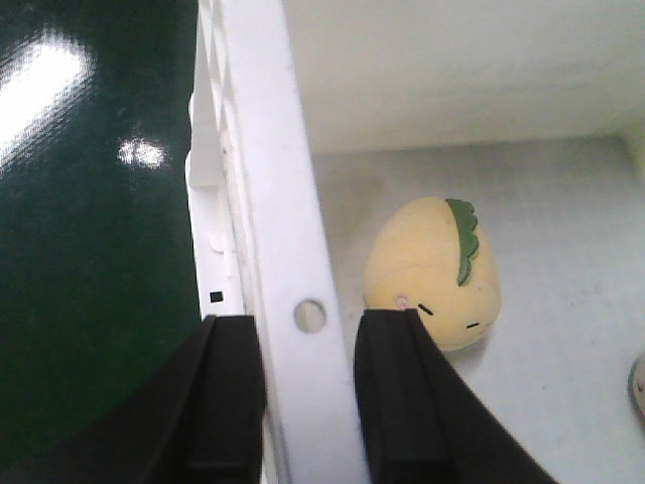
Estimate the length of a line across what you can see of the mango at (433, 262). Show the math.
True span ≈ 7.6 cm
Opposite edges: (380, 232), (500, 301)
Apparent span = √((500 - 380)² + (301 - 232)²) = 138 px
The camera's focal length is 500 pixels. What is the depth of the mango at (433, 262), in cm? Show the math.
Distance = focal length × true span / apparent span = 500 × 7.6 / 138 = 27.5 cm
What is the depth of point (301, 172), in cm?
10.5
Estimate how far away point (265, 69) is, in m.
0.113
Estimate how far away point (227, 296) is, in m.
0.308
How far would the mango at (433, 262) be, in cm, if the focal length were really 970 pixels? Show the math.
Distance = focal length × true span / apparent span = 970 × 7.6 / 138 = 53.4 cm
